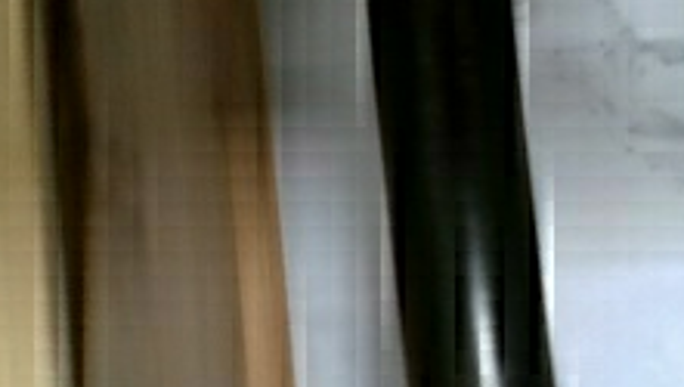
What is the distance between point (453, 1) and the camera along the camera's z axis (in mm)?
131

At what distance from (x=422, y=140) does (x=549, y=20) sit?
10.2 centimetres

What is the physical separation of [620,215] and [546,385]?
3.72 inches

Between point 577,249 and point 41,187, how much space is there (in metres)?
0.14

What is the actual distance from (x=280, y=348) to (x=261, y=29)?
72 mm

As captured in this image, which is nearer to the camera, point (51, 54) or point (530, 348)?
point (51, 54)

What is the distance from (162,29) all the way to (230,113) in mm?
42

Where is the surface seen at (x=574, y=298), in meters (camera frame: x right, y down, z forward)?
(0.053, 0.024, 0.214)

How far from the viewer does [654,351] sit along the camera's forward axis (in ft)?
0.69

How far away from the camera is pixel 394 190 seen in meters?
0.13

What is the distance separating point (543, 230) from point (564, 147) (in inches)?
0.79

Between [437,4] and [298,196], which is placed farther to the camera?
[298,196]

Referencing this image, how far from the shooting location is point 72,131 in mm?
110

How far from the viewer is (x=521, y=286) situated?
0.13m

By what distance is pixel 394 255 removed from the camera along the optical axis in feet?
0.44

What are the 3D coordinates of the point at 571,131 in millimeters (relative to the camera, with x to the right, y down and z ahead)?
(53, -14, 217)

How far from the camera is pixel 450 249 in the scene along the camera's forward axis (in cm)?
12.9

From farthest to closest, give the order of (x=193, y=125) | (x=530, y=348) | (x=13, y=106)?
(x=193, y=125), (x=530, y=348), (x=13, y=106)

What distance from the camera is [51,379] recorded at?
9.4 cm

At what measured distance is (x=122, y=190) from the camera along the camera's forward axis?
0.13 metres

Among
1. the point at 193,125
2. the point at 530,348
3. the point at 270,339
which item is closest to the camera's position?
the point at 530,348

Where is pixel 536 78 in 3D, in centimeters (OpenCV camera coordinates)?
(4.5, -2.7, 21.9)

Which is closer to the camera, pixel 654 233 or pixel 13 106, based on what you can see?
pixel 13 106
